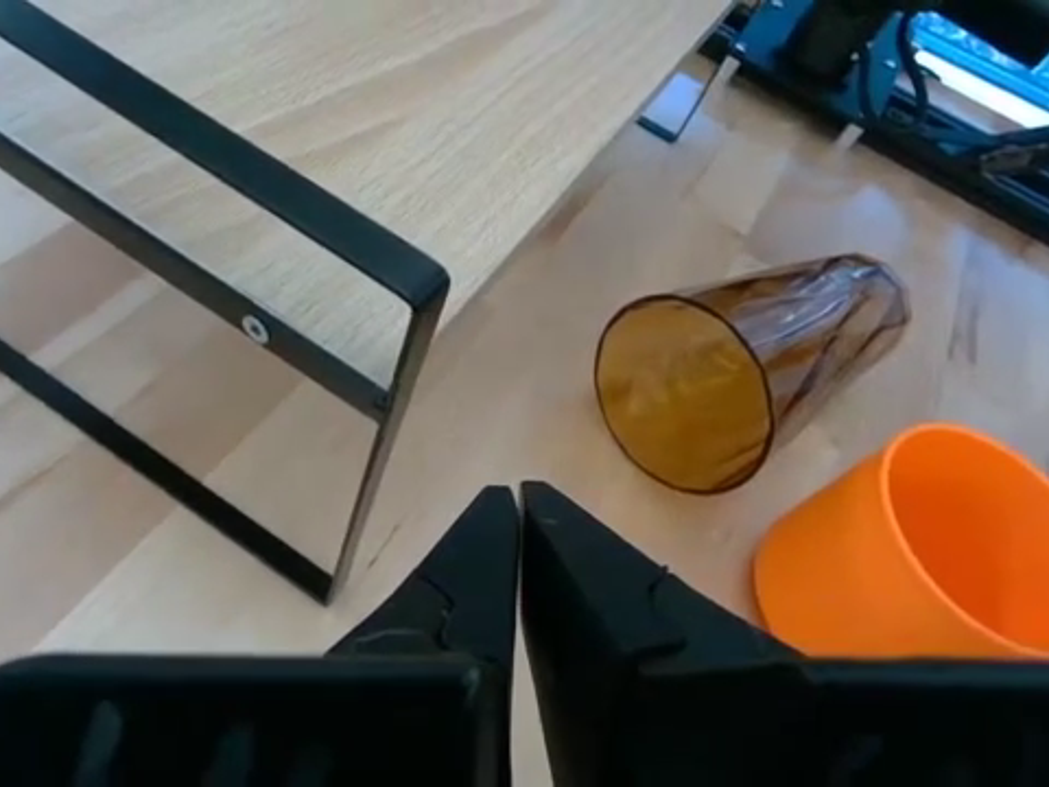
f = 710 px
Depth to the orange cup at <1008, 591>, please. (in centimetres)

26.5 cm

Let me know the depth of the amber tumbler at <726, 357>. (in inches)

11.6 in

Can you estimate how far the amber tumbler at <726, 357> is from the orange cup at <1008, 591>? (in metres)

0.135 m

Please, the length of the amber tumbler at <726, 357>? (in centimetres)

14.3 cm

